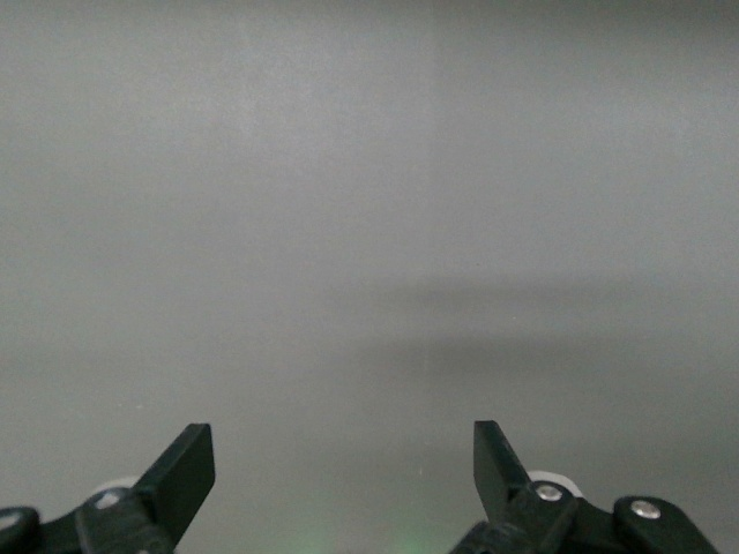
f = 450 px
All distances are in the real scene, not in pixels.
Straight-line distance, the spot at pixel 695,144 to the spot at pixel 131,154: 26 inches.
The direct distance between the spot at pixel 202,451 and the spot at pixel 450,193 works out to 17 inches.
Between the spot at pixel 520,305 and the spot at pixel 101,224, the distance is 21 inches.
